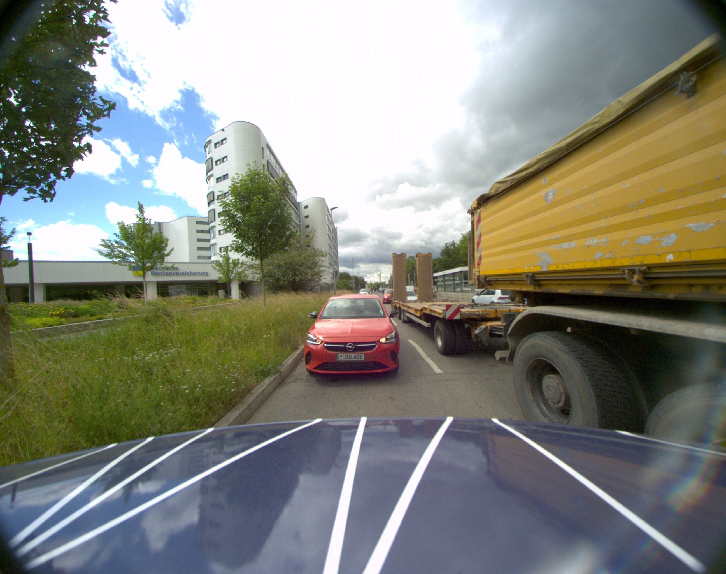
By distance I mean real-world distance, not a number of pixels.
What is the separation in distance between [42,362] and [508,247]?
25.8ft

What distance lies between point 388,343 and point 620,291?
120 inches

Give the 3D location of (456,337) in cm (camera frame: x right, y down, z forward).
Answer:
(193, 98, 532)

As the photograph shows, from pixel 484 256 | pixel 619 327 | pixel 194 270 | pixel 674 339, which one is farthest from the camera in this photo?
pixel 194 270

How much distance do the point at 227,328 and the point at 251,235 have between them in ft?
17.2

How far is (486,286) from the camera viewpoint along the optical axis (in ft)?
10.6

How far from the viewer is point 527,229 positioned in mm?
2410

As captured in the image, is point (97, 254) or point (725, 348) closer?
point (725, 348)

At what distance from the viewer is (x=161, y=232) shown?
1670cm

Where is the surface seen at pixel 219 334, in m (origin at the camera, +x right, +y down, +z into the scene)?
(-3.26, 1.01, 5.74)

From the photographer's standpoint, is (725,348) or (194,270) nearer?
(725,348)

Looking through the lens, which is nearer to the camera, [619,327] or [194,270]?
[619,327]

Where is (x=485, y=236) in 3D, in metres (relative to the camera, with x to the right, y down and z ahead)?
(1.52, -0.67, 3.19)

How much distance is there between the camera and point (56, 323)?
10580mm

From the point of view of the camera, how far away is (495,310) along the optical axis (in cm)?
633

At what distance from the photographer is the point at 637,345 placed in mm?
1602

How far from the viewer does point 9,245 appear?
43.3 ft

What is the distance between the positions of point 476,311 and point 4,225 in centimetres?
2285

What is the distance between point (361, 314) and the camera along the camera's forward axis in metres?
7.18

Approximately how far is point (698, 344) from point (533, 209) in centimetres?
139

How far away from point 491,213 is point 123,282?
44551mm

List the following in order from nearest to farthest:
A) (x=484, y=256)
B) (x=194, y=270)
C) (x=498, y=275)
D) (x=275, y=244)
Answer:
(x=498, y=275) → (x=484, y=256) → (x=275, y=244) → (x=194, y=270)

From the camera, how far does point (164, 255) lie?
16544mm
